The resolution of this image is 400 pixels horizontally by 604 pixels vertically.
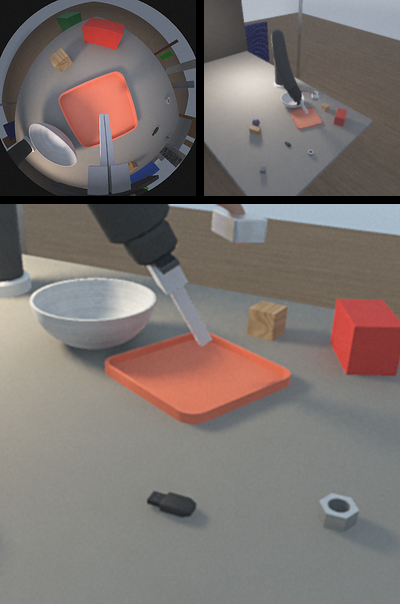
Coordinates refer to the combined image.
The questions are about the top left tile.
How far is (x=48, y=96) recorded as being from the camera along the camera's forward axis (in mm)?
137

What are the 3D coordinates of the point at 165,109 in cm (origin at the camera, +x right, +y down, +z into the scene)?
(25.9, 4.3, 15.6)

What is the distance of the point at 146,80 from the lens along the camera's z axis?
147mm

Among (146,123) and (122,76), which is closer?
(122,76)

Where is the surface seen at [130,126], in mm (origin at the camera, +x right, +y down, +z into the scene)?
(86, 76, 147)

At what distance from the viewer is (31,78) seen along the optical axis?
130 mm

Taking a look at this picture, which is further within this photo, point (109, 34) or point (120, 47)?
point (120, 47)

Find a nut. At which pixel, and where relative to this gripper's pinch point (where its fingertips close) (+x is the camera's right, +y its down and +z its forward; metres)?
[166, 100], offset (0.238, -0.022, 0.039)

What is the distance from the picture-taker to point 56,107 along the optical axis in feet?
0.458

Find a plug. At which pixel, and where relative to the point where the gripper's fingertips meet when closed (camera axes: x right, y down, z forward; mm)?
[155, 131], offset (198, 90, 46)

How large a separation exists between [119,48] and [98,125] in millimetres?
211

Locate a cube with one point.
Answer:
(60, 60)

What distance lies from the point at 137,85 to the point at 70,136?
22.0cm

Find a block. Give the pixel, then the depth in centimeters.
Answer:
[103,32], 8.9 centimeters

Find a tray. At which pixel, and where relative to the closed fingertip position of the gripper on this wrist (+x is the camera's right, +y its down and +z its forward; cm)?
[96,103], offset (-1.3, -1.9, 3.7)

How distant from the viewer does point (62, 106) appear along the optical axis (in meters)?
0.134

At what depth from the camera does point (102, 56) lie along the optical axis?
139 mm

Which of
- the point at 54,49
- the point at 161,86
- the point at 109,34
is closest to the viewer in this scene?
the point at 109,34

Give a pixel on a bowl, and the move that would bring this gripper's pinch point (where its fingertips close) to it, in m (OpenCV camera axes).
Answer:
(53,144), offset (-0.154, 0.119, 0.035)

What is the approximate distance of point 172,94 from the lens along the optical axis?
0.157 m

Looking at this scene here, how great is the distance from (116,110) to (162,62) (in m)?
2.197

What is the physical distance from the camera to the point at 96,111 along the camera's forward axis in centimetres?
14.1

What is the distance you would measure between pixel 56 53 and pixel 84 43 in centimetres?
8.3
